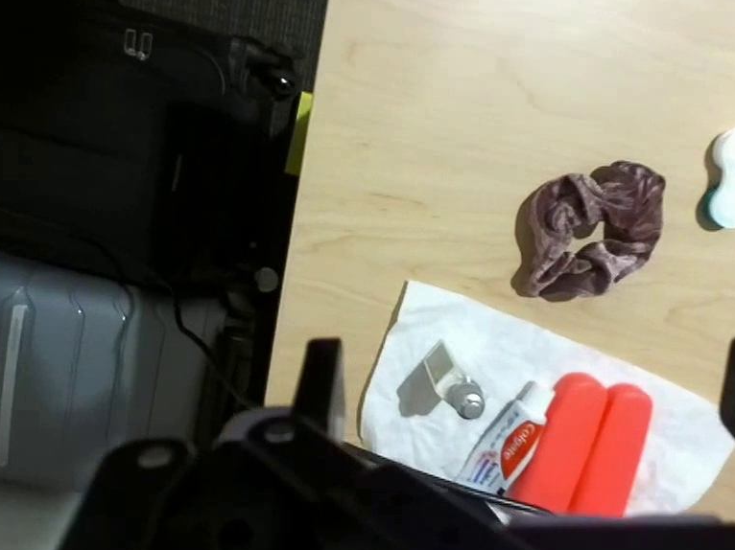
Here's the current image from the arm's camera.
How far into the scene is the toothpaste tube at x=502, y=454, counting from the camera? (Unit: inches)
19.9 in
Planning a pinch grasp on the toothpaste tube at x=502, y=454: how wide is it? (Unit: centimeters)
3.8 cm
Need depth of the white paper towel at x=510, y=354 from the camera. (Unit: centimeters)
49.4 cm
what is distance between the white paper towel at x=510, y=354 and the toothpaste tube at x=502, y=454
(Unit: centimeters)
7.4 cm
